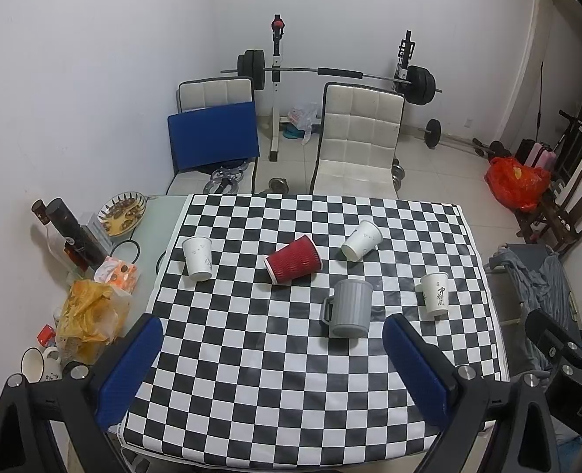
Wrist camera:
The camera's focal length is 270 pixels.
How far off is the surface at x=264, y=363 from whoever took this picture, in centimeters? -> Approximately 52.4 centimeters.
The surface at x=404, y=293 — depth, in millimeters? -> Approximately 636 millimeters.
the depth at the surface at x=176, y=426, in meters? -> Approximately 0.416 meters.
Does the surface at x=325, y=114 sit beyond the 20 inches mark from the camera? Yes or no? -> Yes.
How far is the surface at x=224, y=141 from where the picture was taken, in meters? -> Approximately 1.341 meters.
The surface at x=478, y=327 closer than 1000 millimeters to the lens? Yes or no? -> Yes.
